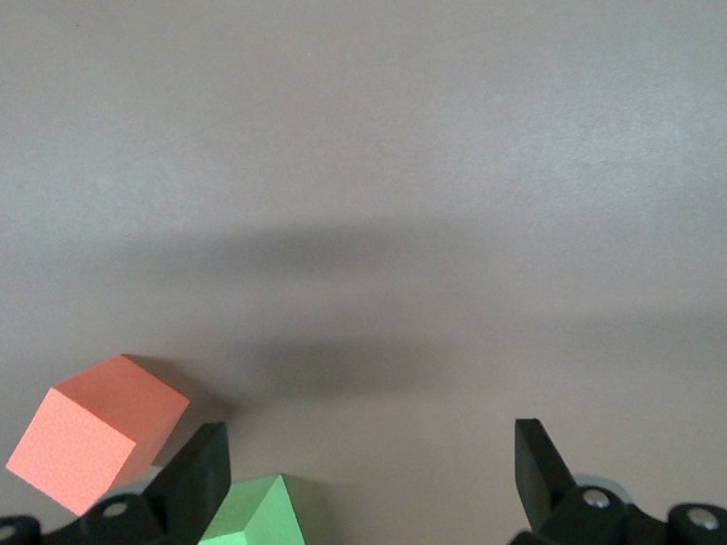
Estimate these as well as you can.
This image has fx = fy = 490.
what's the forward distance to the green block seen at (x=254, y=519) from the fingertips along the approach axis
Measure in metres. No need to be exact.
0.12 metres.
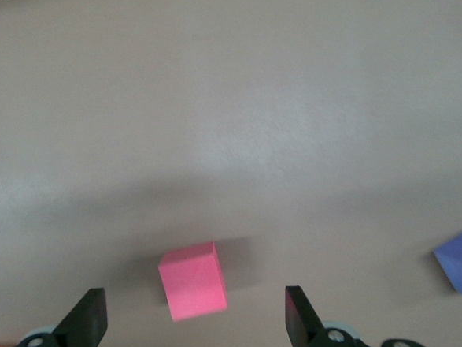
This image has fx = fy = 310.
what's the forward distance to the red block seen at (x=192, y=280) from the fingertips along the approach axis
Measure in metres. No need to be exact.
0.14 metres.
